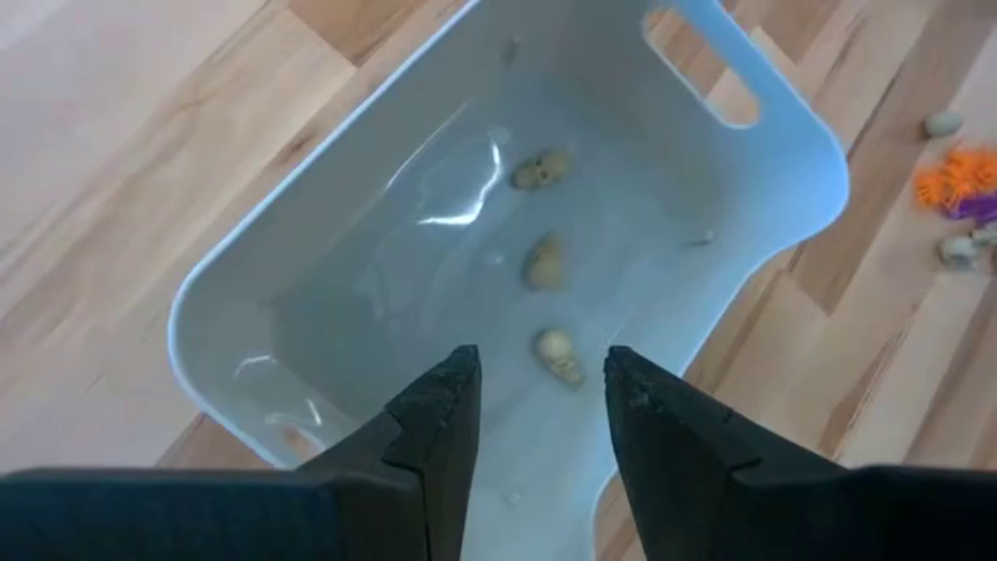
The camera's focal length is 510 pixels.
If every pixel's y is replaced by the image height minus y, which side of the pale whitish trinket @ 552,345 does the small pale whitish-beige trinket @ 943,123 land on, right or left?
Options: left | right
Answer: right
If a curtain were drawn across the photo starting from the right edge, would the small pale whitish-beige trinket @ 943,123 be hidden before the centre is?
Options: yes | no
Answer: yes
